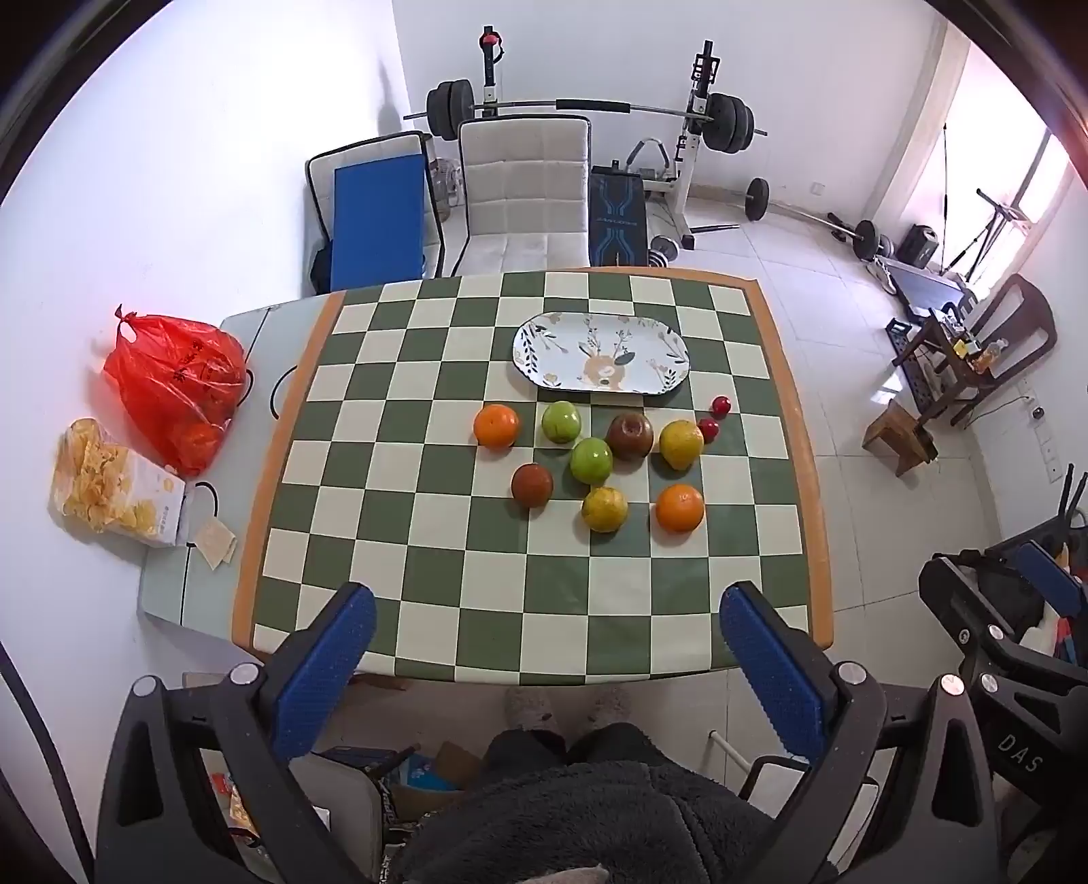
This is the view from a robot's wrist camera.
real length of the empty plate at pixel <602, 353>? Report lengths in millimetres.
284 millimetres
